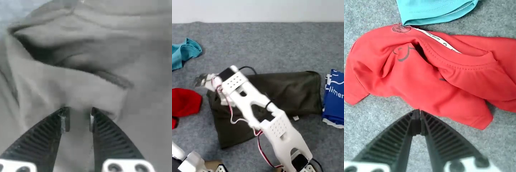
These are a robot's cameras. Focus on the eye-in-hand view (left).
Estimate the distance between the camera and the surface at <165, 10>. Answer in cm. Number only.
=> 11.3
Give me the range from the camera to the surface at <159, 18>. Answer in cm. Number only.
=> 11.6
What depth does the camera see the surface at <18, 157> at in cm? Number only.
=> 7.8
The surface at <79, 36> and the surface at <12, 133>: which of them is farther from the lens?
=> surface at <12, 133>
